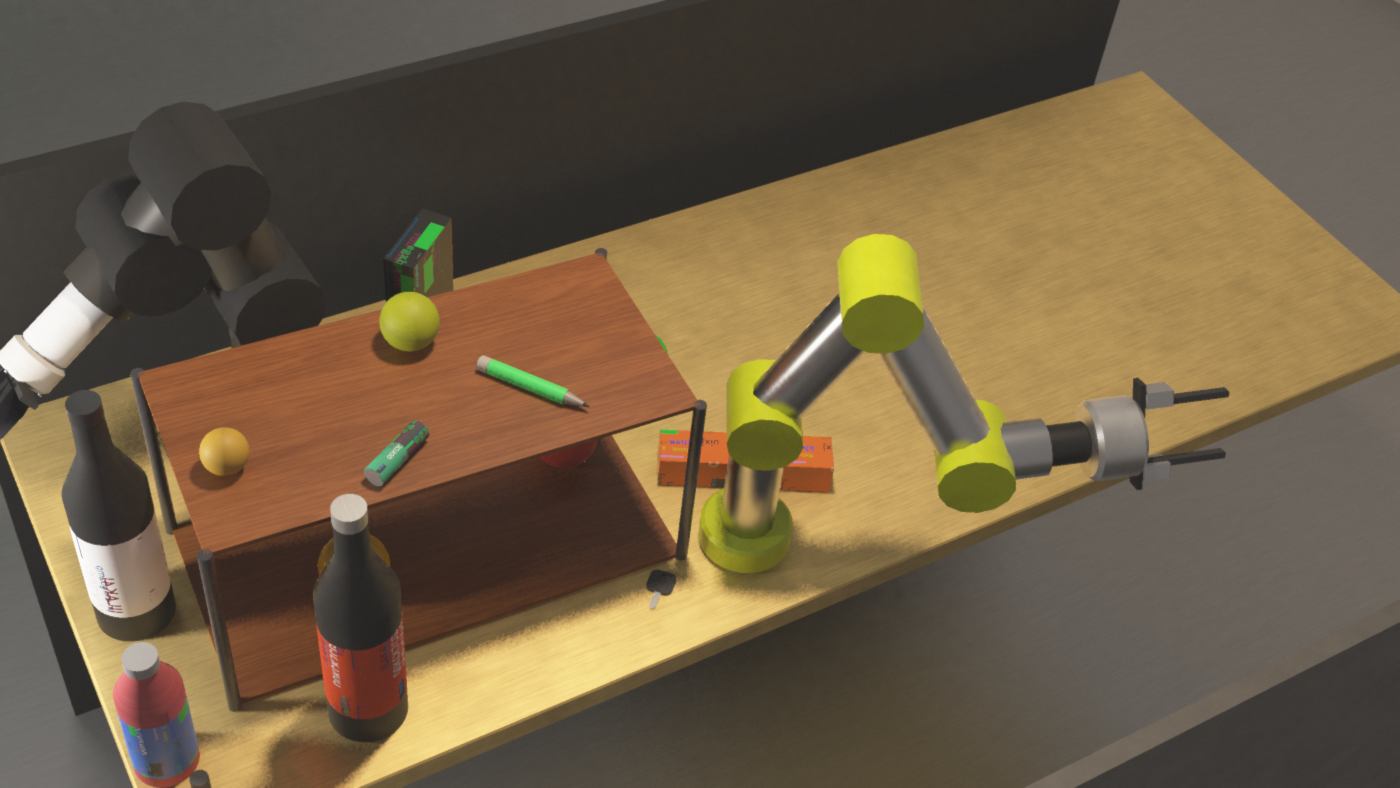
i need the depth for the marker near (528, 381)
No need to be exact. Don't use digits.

one hundred sixty-one centimetres

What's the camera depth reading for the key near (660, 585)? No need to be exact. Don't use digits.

one hundred seventy-six centimetres

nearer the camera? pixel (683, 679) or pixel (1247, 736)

pixel (1247, 736)

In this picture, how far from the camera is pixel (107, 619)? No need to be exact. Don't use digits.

one hundred sixty-four centimetres

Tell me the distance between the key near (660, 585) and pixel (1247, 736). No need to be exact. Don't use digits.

fifty-nine centimetres

